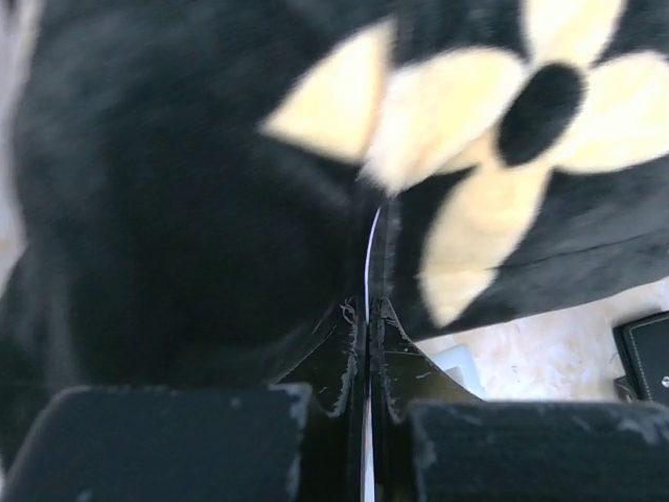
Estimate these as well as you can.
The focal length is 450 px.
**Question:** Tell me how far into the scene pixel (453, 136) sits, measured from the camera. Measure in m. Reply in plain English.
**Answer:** 0.144 m, roughly.

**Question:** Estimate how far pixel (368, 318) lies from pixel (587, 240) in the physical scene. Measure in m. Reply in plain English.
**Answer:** About 0.122 m.

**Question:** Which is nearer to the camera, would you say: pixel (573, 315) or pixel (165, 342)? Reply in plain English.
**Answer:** Pixel (165, 342).

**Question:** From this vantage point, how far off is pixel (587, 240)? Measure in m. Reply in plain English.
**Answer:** 0.189 m, roughly.

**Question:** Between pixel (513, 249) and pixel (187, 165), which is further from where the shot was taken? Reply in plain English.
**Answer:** Pixel (513, 249) is further away.

